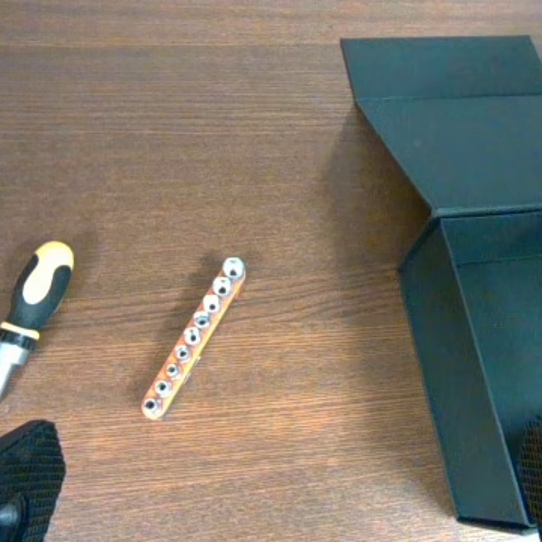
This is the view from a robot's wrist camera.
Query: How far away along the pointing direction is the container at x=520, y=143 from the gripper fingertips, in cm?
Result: The container at x=520, y=143 is 31.9cm ahead.
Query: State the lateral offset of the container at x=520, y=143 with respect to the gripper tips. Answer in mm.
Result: 178mm to the right, roughly.
